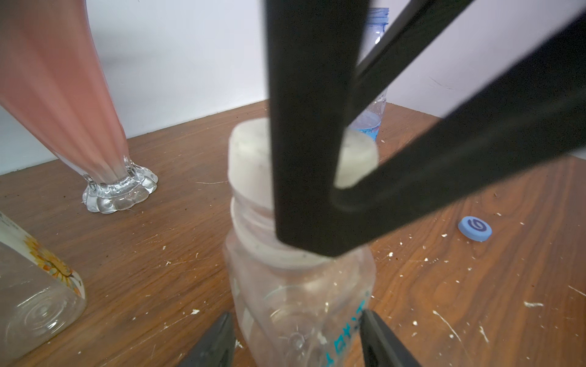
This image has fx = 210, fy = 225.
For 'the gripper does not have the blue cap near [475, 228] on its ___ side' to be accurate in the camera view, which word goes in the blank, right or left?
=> left
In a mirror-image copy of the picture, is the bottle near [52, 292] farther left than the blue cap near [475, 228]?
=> no
